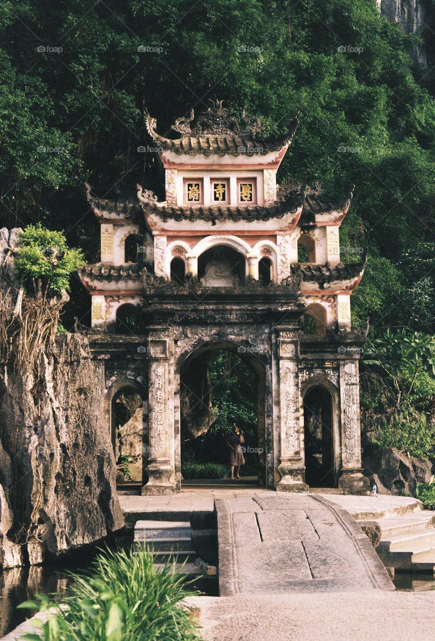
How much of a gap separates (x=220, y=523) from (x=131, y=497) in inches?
300

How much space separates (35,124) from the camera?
25.3 metres

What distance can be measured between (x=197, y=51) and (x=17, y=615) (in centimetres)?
2072

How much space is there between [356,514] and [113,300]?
9.58 meters

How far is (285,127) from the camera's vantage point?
95.3 ft

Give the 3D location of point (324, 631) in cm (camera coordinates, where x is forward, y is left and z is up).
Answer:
(775, -106, -309)

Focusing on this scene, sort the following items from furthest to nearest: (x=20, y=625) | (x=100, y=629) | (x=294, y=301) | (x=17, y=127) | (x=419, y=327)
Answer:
(x=419, y=327) > (x=17, y=127) > (x=294, y=301) > (x=20, y=625) > (x=100, y=629)

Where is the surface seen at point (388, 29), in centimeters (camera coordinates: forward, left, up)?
(3912, -857, 1463)

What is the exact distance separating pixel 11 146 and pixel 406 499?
15536 mm

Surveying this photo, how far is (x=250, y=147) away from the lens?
2181cm

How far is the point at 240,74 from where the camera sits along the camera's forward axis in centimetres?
2770

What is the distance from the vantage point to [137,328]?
27062 millimetres

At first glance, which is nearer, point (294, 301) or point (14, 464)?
point (14, 464)

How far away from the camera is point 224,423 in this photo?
2947 centimetres

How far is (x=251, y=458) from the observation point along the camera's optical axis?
2973 cm

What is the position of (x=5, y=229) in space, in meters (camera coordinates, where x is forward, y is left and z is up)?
(19.73, 5.37, 2.30)

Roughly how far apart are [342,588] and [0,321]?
35.6ft

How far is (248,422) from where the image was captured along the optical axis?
29.7m

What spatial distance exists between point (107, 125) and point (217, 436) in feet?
39.9

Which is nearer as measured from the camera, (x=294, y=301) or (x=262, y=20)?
(x=294, y=301)

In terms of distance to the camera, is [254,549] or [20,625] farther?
[254,549]

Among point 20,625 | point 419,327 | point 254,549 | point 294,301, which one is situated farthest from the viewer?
point 419,327

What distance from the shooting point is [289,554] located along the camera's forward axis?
1082cm
